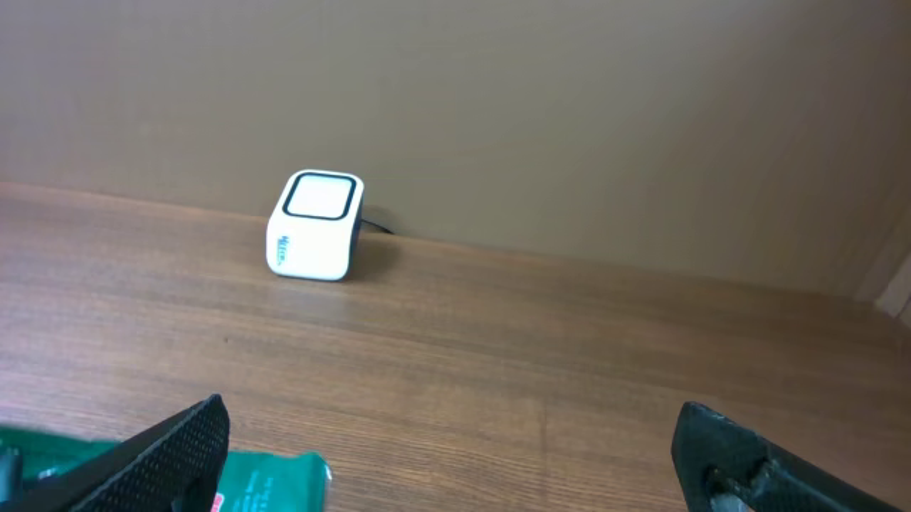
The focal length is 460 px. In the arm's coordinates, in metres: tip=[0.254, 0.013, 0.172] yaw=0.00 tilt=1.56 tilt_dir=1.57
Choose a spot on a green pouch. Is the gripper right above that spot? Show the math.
Green pouch: at (271, 482)
Where the gripper would land: below the picture
Gap right in the picture ≈ -0.087 m
Gap up in the picture ≈ 0.117 m
Picture right, in the arm's axes = (cos(yaw), sin(yaw)) = (cos(0.00), sin(0.00)) = (1.000, 0.000)
Picture up, in the arm's axes = (-sin(yaw), cos(yaw)) = (0.000, 1.000)
Move = gap right × picture right + gap up × picture up = -0.087 × (1.000, 0.000) + 0.117 × (0.000, 1.000) = (-0.087, 0.117) m
Target = tip + move = (0.254, 0.013) + (-0.087, 0.117) = (0.167, 0.130) m
Length of the move = √((-0.087)² + 0.117²) = 0.146 m
Lined up (within 0.02 m)? 0.146 ≥ 0.02, so no
